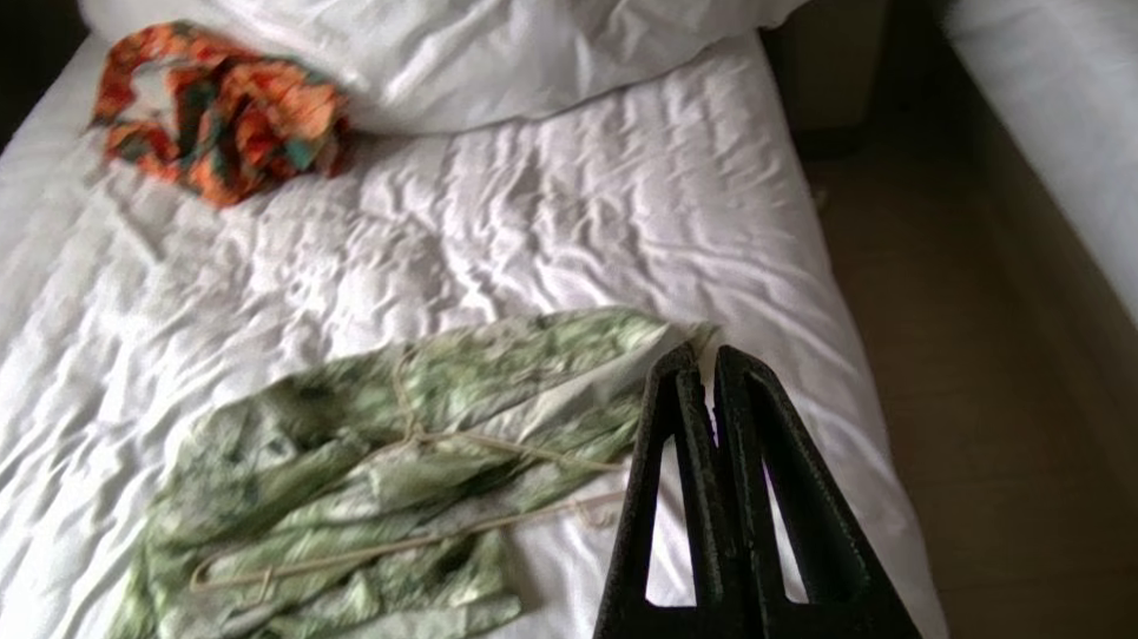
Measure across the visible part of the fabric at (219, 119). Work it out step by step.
Physical size ≈ 21.4 cm
Opposite edges: (194, 191), (245, 50)
Apparent size = sqrt((245 - 194)^2 + (191 - 50)^2) = 150 px
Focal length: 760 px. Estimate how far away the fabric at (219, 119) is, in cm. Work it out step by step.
Distance from the camera = focal length * physical size / apparent size = 760 * 21.4 / 150 = 108.4 cm
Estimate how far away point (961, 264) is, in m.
1.794
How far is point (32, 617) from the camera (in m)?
0.662
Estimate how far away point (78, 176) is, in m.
1.062
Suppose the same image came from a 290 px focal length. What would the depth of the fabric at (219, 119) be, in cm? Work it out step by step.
Distance from the camera = focal length * physical size / apparent size = 290 * 21.4 / 150 = 41.4 cm
